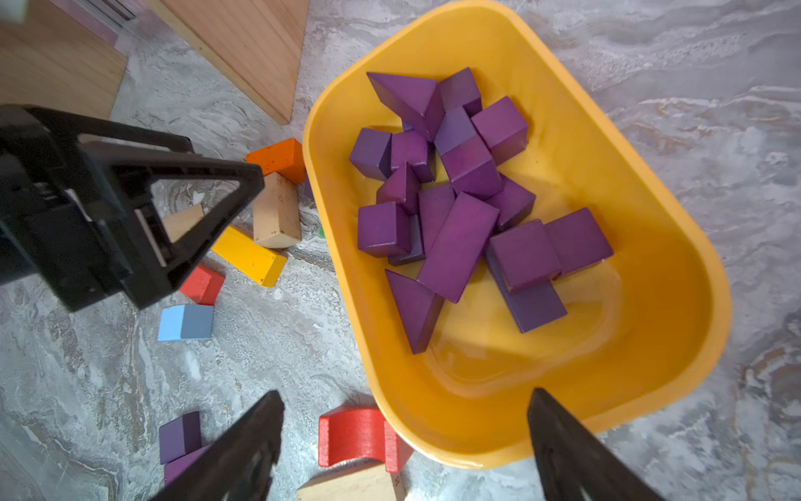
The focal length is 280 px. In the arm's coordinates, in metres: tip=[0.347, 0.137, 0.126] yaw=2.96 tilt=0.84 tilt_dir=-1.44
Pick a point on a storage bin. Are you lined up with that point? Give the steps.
Storage bin: pixel (647, 176)
Going straight down, the gripper lands at: (453, 376)
Error right in the picture ≈ 0.103 m
Error up in the picture ≈ 0.087 m
Picture right, in the arm's axes = (cos(yaw), sin(yaw)) = (cos(2.96), sin(2.96)) = (-0.984, 0.181)
Picture up, in the arm's axes = (-sin(yaw), cos(yaw)) = (-0.181, -0.984)
Move = error right · picture right + error up · picture up = 0.103 · (-0.984, 0.181) + 0.087 · (-0.181, -0.984) = (-0.117, -0.067) m
Goal = tip + move = (0.347, 0.137) + (-0.117, -0.067) = (0.230, 0.070) m
Length of the move = √((-0.117)² + (-0.067)²) = 0.135 m
Lined up (within 0.02 m)? 0.135 ≥ 0.02, so no
